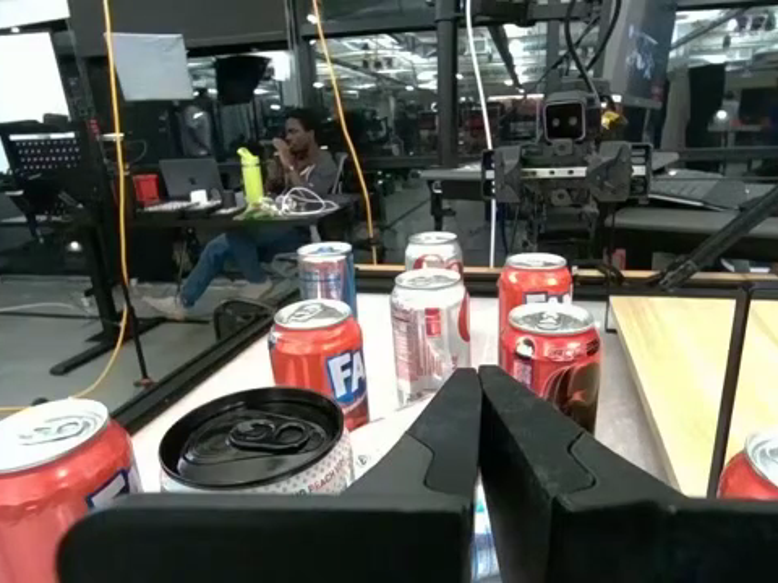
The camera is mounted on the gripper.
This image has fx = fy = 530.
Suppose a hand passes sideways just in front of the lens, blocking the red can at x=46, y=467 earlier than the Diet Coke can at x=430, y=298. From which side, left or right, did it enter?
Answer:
Left.
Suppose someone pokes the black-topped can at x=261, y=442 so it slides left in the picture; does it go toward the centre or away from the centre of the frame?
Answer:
Away from the centre.
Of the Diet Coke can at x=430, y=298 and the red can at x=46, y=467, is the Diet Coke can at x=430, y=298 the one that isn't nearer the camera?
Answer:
Yes.
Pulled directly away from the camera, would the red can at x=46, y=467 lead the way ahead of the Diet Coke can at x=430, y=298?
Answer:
No.
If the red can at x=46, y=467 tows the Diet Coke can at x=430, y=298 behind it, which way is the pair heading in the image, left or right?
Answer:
Left.
